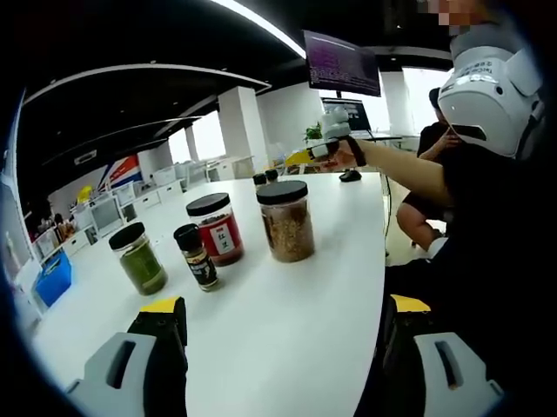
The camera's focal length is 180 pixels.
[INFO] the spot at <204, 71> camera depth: 2.48 m.
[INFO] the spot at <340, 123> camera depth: 0.39 m.
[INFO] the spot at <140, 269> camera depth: 0.24 m.
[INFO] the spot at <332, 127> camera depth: 0.39 m.
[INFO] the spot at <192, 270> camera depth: 0.25 m.
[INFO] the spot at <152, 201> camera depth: 1.98 m.
